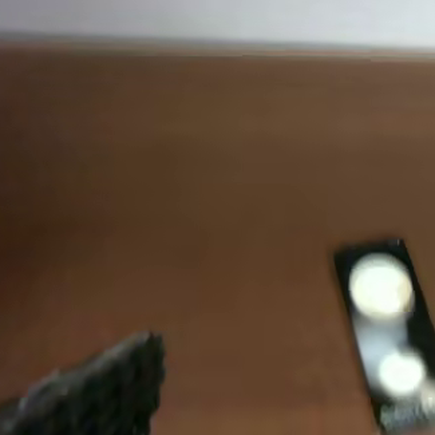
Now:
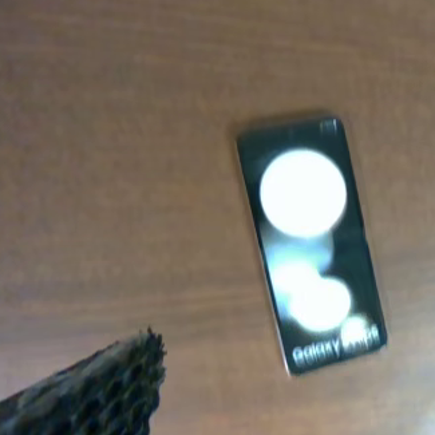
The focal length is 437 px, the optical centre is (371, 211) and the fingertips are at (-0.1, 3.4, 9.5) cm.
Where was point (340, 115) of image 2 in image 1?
[402, 236]
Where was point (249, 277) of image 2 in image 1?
[344, 353]
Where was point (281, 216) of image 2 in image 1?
[366, 305]
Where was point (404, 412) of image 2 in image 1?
out of view
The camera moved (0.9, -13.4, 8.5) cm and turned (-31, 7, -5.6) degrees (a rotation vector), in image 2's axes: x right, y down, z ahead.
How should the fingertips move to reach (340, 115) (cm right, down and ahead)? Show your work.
Match in image 1: (402, 236)
Lens distortion: small
Without the rotation = (402, 236) rotated by (31, -7, 5.6) degrees = (358, -18)
Parallax in y = -18 − 115 = -133 px
Pixels from centre = -18 − 211 = -229 px
Depth = (focal length × move down − pixels from centre × move ahead) / parallax = (437 × (-13.4) − (-229) × 8.5) / (-133) = (-5855.8 − (-1946.5)) / (-133) = -3909.3 / (-133) = 29.4 cm
Right of the camera = (x − centre x) × depth / focal length = (340 − 371) × 29.4 / 437 = -2.1 cm
Down from the camera = (y − centre y) × depth / focal length = (115 − 211) × 29.4 / 437 = -6.5 cm
Offset = (right, down, depth) − fingertips = (-2.1, -6.5, 29.4) − (-0.1, 3.4, 9.5) = (-2.0, -9.9, 19.9) cm
Between the fingers? no
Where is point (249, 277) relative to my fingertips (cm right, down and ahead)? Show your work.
Match in image 1: (344, 353)
Lens distortion: small
Without the rotation = (344, 353) rotated by (31, -7, 5.6) degrees = (288, 104)
Parallax in y = 104 − 277 = -173 px
Pixels from centre = 104 − 211 = -107 px
Depth = (focal length × move down − pixels from centre × move ahead) / parallax = (437 × (-13.4) − (-107) × 8.5) / (-173) = (-5855.8 − (-909.5)) / (-173) = -4946.3 / (-173) = 28.6 cm
Right of the camera = (x − centre x) × depth / focal length = (249 − 371) × 28.6 / 437 = -8.0 cm
Down from the camera = (y − centre y) × depth / focal length = (277 − 211) × 28.6 / 437 = 4.3 cm
Offset = (right, down, depth) − fingertips = (-8.0, 4.3, 28.6) − (-0.1, 3.4, 9.5) = (-7.9, 0.9, 19.1) cm
Between the fingers? no
